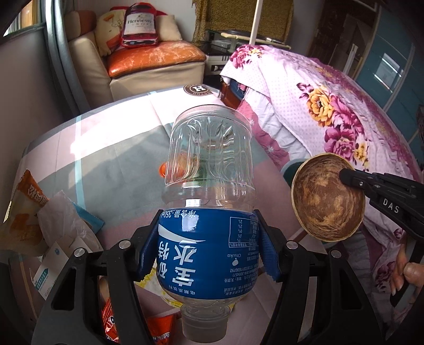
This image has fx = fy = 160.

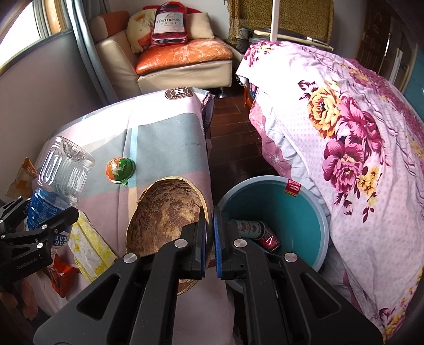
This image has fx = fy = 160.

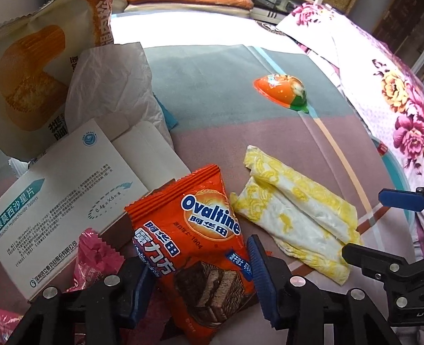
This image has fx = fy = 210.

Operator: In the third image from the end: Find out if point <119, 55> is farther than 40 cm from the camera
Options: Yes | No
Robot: Yes
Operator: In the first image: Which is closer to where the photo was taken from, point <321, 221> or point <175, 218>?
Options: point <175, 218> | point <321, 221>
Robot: point <175, 218>
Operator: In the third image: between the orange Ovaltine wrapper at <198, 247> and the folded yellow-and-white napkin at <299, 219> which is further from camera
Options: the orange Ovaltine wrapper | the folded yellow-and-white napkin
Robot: the folded yellow-and-white napkin
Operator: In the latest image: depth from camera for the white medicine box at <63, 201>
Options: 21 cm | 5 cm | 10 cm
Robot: 10 cm
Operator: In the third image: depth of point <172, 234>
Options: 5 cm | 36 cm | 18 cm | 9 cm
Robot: 9 cm
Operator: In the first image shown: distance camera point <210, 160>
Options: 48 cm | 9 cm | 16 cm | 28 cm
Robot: 9 cm
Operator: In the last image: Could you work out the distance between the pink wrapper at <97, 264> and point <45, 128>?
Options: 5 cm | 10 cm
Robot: 10 cm
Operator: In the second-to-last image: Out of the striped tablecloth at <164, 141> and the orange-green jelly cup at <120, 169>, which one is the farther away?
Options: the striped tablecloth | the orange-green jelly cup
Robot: the striped tablecloth
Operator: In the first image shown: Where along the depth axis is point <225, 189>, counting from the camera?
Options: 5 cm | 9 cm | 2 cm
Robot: 9 cm
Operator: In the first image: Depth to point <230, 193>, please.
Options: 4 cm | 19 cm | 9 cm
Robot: 9 cm
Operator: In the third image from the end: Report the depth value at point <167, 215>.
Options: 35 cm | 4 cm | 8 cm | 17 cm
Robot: 8 cm
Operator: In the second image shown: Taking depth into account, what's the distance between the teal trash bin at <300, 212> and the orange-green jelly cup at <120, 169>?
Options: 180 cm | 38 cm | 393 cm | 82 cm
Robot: 38 cm
